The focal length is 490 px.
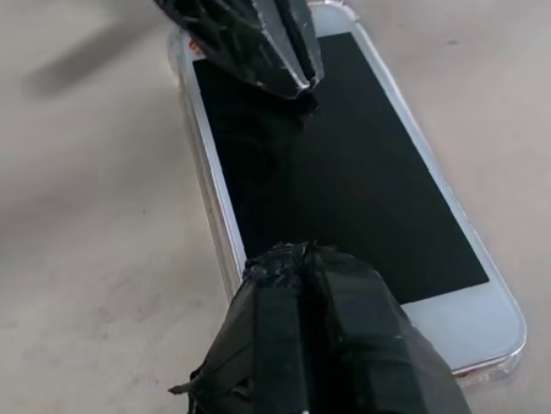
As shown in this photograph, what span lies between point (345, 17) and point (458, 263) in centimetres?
7.9

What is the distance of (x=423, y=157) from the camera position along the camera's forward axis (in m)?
0.12

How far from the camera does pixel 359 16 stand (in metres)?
0.14

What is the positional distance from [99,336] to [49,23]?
95 mm

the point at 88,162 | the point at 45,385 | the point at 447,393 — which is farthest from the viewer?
the point at 88,162

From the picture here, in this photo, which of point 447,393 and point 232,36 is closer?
point 447,393

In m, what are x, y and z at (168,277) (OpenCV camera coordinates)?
(-0.023, 0.016, 0.105)

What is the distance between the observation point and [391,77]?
134 millimetres

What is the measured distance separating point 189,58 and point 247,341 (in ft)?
0.30

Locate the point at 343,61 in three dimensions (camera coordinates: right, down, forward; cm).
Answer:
(1.8, -3.9, 13.4)

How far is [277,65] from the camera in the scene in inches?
4.37

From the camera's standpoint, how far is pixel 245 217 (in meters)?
0.11

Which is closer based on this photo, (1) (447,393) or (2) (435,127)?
(1) (447,393)

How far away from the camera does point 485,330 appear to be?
3.99 inches

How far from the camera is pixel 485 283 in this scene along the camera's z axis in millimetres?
107

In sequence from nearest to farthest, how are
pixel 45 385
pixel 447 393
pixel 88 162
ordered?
pixel 447 393
pixel 45 385
pixel 88 162

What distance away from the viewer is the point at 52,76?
13.2 cm

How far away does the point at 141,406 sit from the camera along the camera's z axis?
0.09m

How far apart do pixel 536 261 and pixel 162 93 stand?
0.10m

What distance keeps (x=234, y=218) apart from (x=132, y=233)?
0.078ft

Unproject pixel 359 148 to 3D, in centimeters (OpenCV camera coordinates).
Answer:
(2.0, -1.4, 12.0)

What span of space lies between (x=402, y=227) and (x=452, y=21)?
0.237 ft

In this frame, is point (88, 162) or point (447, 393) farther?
point (88, 162)
